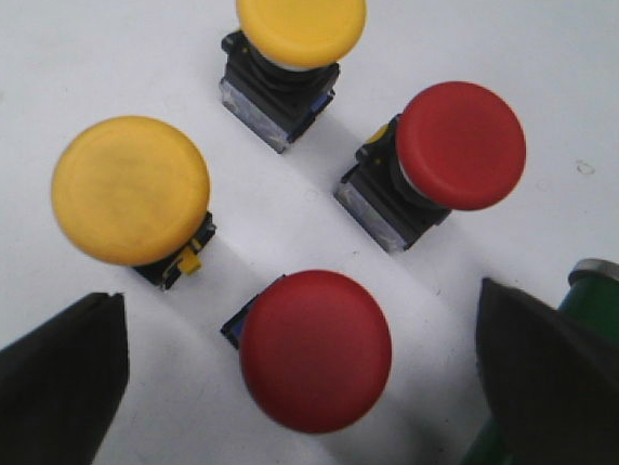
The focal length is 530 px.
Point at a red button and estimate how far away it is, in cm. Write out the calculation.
Position in the image: (316, 346)
Edges: (315, 270), (315, 431)
Apparent size = 431 - 270 = 161 px
Real size ~ 3.8 cm
Distance = focal length * real size / apparent size = 530 * 3.8 / 161 = 12.5 cm
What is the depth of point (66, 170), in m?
0.131
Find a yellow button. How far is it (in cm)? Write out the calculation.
Position in the image: (131, 180)
Edges: (52, 190), (209, 190)
Apparent size = 209 - 52 = 157 px
Real size ~ 3.7 cm
Distance = focal length * real size / apparent size = 530 * 3.7 / 157 = 12.5 cm
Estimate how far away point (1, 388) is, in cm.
6.6
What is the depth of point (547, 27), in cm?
26.0
